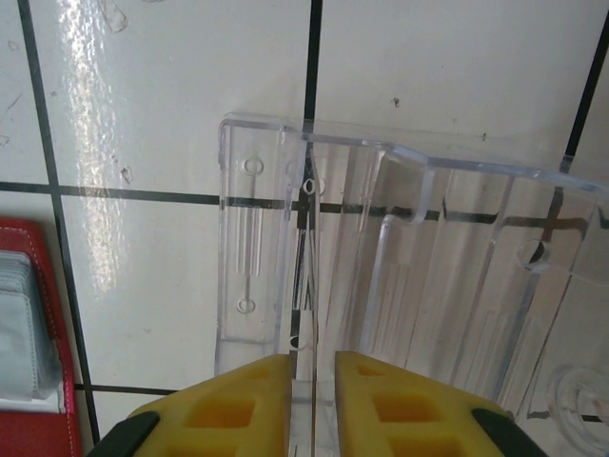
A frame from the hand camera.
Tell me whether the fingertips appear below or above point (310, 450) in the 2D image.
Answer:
above
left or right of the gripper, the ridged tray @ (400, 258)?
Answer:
right
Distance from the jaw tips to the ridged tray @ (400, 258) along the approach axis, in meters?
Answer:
0.068
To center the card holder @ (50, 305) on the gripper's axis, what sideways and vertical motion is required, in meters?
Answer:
0.114 to the left, then 0.029 down
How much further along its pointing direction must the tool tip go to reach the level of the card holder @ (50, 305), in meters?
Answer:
0.064
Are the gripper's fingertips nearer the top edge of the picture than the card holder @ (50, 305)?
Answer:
no
